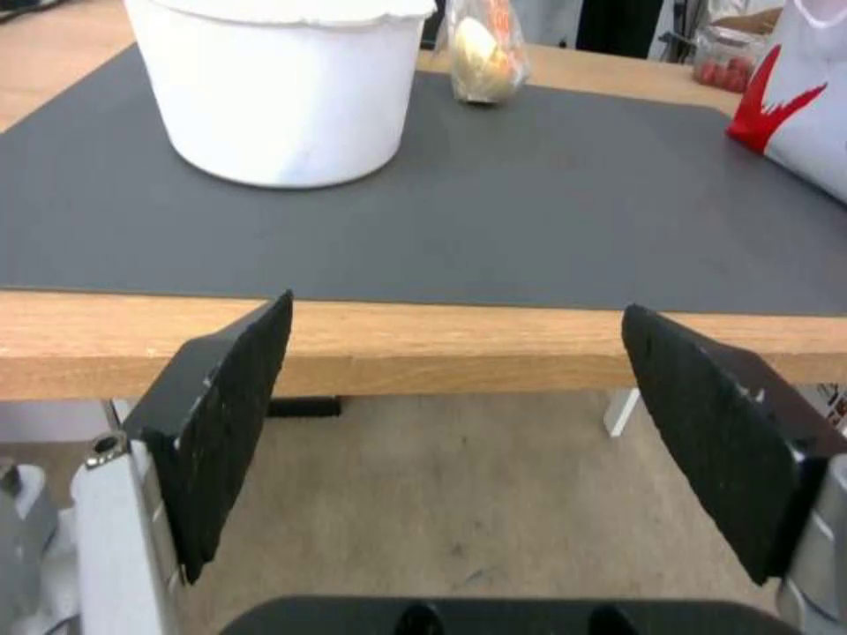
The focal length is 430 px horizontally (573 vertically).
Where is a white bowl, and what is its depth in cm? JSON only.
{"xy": [282, 88], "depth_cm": 25.9}
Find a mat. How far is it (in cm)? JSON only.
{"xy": [494, 205], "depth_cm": 33.6}
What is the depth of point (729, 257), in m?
0.327
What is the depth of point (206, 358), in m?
0.093
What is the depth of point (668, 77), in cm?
75.9
